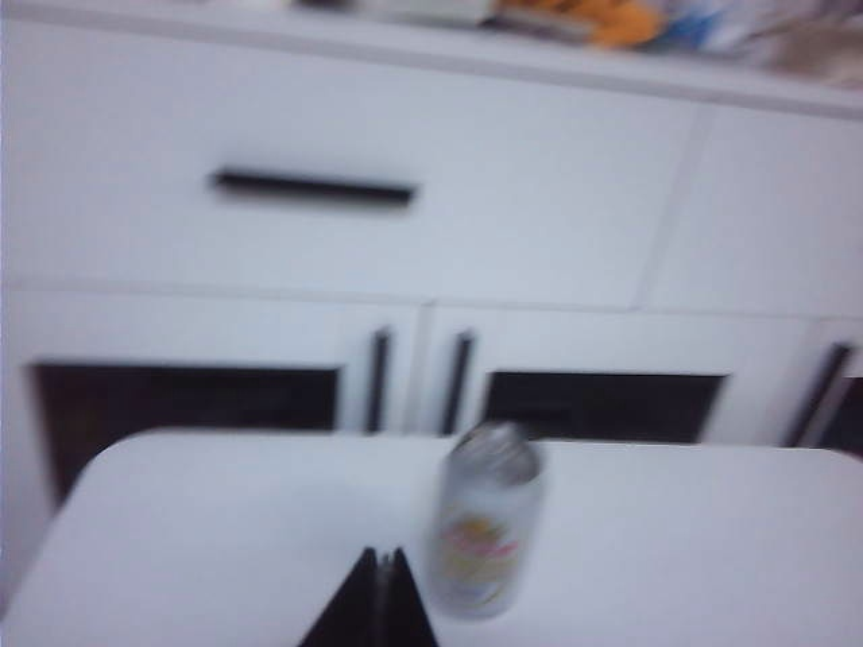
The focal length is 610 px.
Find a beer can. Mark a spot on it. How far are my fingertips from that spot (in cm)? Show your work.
Where the fingertips would meet: pixel (383, 570), depth ≈ 9.5 cm
Beer can: pixel (490, 519), depth ≈ 35.2 cm
Forward = object depth − fingertip depth = 35.2 − 9.5 = 25.7 cm
Right of the fingertips ≈ 3.6 cm
Down from the fingertips ≈ 7.4 cm
Distance = √(forward² + right² + down²) = √(25.7² + 3.6² + 7.4²) = 27.0 cm
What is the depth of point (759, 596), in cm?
44.9
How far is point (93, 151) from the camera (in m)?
0.438
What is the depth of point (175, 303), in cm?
50.5
